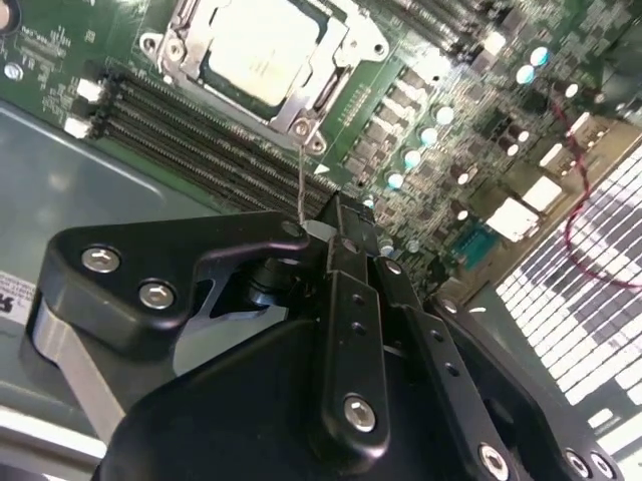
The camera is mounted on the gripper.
Which sits closer to the camera, the spot at pixel [511, 123] or the spot at pixel [179, 335], in this frame?
=> spot at pixel [179, 335]
Camera-to-spot at pixel [354, 346] range (centimeters)?
=> 7.9
How far away from the viewer does the spot at pixel [404, 187] sit (centimeters)?
=> 22.6
depth from camera for the spot at pixel [179, 142]
[centimeters]
=> 21.1
